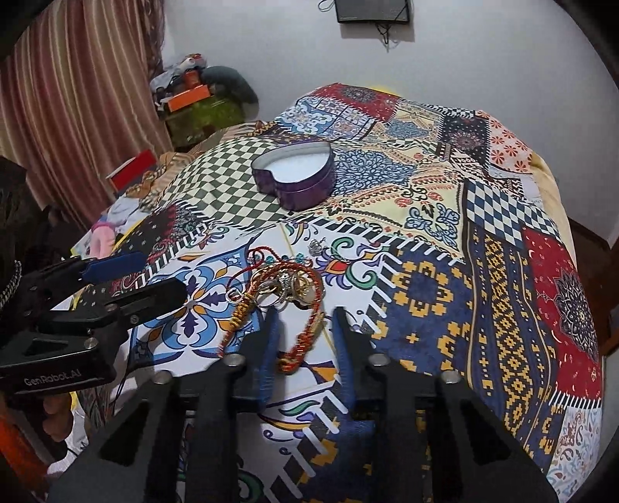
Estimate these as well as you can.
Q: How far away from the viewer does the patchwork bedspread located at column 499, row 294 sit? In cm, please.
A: approx. 14.0 centimeters
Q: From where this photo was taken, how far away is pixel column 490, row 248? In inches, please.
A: approx. 6.8 inches
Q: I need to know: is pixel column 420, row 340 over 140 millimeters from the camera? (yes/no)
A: no
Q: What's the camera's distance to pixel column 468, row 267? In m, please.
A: approx. 0.147 meters
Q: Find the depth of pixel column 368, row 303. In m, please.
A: approx. 0.130 meters
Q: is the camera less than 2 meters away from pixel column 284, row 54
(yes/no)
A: yes
